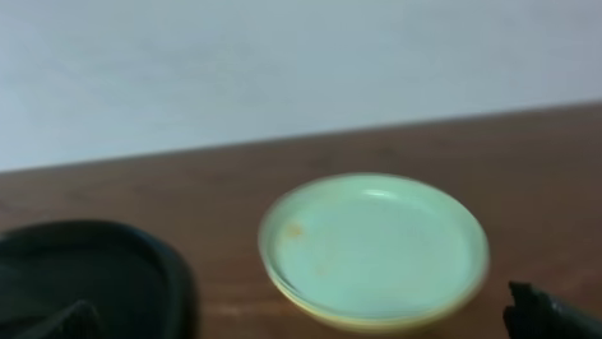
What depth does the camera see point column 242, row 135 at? Roughly 618 millimetres from the viewpoint.
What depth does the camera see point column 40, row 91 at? Roughly 582 millimetres from the viewpoint.
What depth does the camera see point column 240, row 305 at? Roughly 338 millimetres from the viewpoint.
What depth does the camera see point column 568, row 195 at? Roughly 414 millimetres from the viewpoint.
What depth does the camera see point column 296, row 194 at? Roughly 409 millimetres from the viewpoint.
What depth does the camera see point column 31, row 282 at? Roughly 389 millimetres from the viewpoint.
